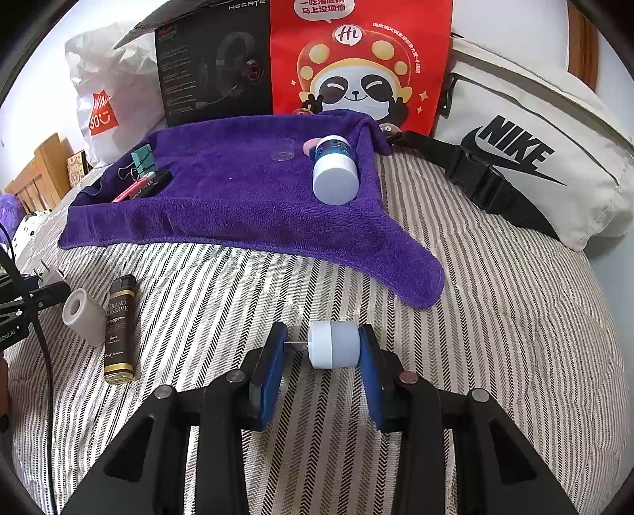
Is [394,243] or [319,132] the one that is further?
[319,132]

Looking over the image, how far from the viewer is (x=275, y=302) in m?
0.14

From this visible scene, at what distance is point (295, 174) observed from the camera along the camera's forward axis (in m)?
0.22

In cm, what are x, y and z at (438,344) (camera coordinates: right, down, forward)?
(6.5, 4.2, 12.2)

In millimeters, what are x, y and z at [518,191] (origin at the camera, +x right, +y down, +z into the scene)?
(208, -82, 187)

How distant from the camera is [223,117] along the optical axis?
31.0cm

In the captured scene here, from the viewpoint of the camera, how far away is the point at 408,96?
24.4cm

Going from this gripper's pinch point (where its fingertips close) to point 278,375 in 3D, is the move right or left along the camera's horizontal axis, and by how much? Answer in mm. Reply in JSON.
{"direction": "left", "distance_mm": 19}

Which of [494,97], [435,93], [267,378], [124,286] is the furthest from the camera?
[435,93]

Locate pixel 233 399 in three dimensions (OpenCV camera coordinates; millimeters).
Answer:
(-28, 41, 66)

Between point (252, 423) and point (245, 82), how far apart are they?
0.39 metres

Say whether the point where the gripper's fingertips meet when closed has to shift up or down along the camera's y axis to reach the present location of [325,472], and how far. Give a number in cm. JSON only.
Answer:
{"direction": "down", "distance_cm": 5.3}

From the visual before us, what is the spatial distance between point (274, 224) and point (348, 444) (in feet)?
0.41

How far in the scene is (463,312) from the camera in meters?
0.14

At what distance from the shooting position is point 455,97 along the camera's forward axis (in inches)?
8.75

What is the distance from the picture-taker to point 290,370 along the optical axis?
11.3 cm

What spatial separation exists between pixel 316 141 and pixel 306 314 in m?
0.19

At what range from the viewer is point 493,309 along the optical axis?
13.6 centimetres

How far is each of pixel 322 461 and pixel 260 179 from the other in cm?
22.6

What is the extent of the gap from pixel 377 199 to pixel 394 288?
0.06 metres

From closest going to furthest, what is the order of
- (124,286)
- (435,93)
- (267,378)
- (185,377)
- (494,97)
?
(267,378) → (185,377) → (124,286) → (494,97) → (435,93)

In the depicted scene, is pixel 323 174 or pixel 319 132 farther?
pixel 319 132

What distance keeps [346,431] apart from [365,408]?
15 millimetres

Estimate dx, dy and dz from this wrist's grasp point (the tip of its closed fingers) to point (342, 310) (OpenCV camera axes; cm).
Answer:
(1.0, -1.3, 0.7)

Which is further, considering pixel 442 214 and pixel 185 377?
pixel 442 214

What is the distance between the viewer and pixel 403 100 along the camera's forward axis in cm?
25.0

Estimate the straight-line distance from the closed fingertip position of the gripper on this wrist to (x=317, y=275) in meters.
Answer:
0.04
